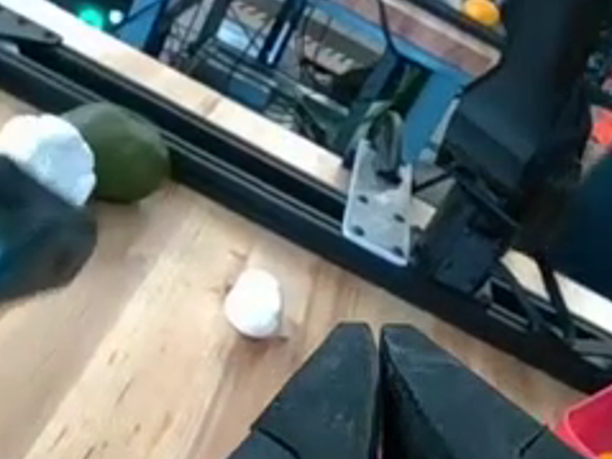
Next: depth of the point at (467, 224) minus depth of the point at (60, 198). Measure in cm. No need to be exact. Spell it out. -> Thirty-five centimetres.
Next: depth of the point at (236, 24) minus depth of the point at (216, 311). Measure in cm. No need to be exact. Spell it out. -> Two hundred forty-two centimetres.
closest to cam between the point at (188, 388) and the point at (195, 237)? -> The point at (188, 388).
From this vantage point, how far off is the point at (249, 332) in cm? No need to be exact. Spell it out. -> Forty-four centimetres.
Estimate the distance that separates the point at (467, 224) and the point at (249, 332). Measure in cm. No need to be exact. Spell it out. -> Eighteen centimetres.
